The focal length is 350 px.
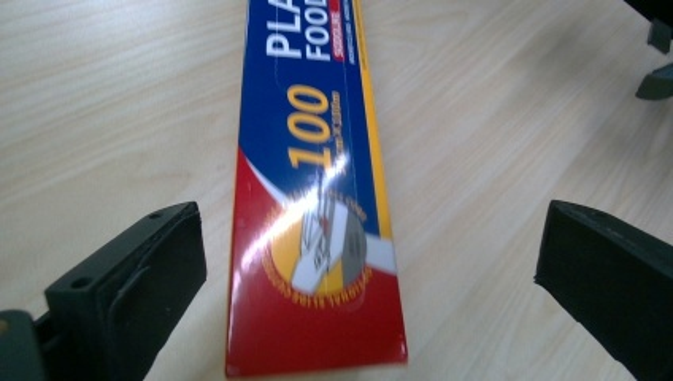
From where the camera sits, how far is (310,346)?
0.123 meters

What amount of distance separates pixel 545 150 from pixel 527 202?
0.155ft

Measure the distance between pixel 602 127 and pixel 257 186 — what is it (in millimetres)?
257

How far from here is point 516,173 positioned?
21.3cm

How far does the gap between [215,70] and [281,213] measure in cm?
9.8

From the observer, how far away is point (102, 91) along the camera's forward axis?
16.7 cm

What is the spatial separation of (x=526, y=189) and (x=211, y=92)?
0.625 feet

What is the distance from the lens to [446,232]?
0.183 meters

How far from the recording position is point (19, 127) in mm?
151

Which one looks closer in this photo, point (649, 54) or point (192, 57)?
point (192, 57)

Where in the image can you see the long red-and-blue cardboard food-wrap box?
(318, 191)

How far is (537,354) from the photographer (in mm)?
168

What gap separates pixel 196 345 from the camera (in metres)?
0.134

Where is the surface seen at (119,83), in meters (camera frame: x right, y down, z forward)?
(-0.108, -0.054, 0.171)

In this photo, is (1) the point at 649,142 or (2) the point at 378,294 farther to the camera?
(1) the point at 649,142

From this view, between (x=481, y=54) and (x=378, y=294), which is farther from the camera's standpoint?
(x=481, y=54)

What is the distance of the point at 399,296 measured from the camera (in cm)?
13.9

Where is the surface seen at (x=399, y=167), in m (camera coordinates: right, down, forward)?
(0.035, -0.013, 0.192)
